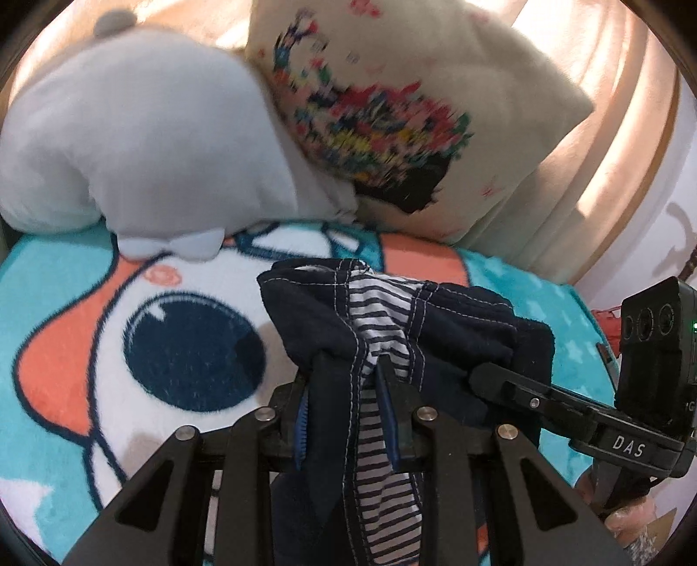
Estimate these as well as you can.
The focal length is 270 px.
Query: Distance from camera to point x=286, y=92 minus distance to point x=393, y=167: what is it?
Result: -5.0cm
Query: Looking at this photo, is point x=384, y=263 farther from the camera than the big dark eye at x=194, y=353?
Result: yes
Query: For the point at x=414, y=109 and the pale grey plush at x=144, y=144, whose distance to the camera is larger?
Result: the point at x=414, y=109
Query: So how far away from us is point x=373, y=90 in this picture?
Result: 16.6cm
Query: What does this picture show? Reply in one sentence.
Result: A black gripper holds a dark garment with a black-and-white striped panel above a colorful cartoon blanket, with a grey plush and a floral cushion behind it.
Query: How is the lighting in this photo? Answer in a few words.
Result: Soft, with light through the curtain
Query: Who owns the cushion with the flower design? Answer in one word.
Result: Unknown
